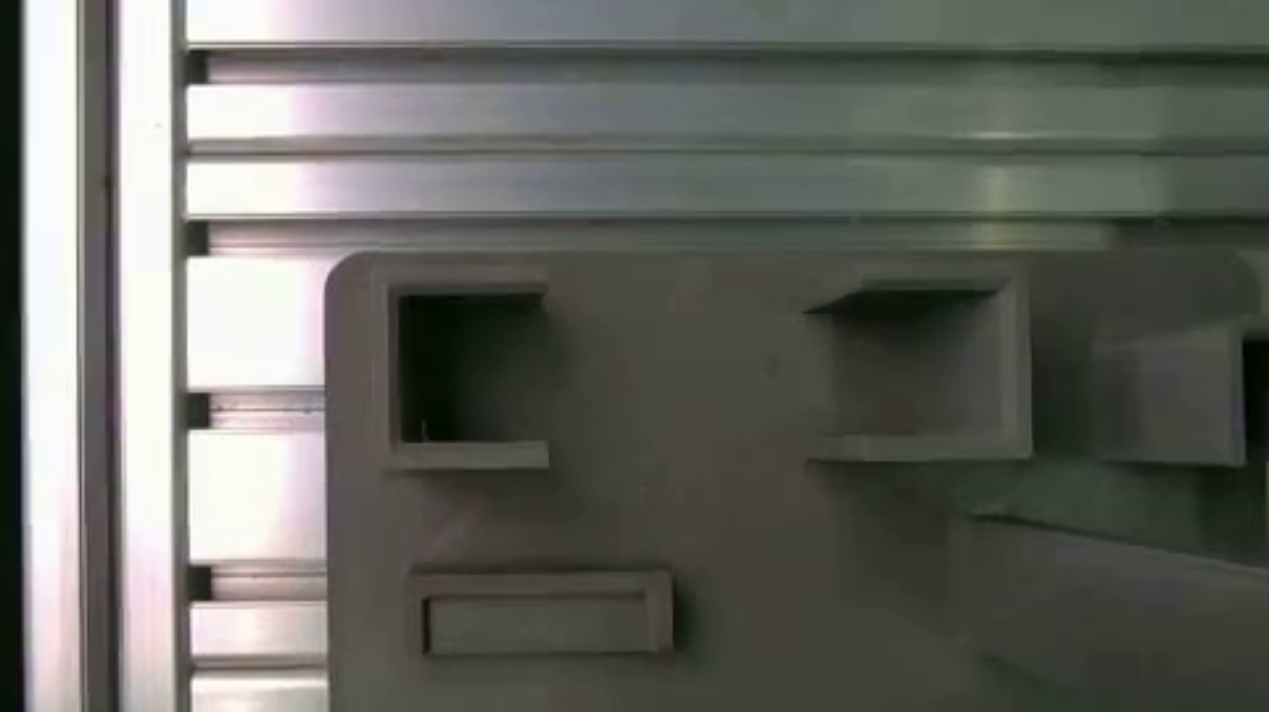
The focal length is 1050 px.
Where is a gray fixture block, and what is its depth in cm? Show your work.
Position in the image: (1236, 391)
Opposite edges: (1222, 323), (1222, 465)
Apparent size = 465 - 323 = 142 px
Physical size ≈ 2.8 cm
Distance = focal length · physical size / apparent size = 1050 · 2.8 / 142 = 20.7 cm
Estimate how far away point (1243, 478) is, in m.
0.24
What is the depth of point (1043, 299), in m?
0.24
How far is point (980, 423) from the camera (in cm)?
20.9
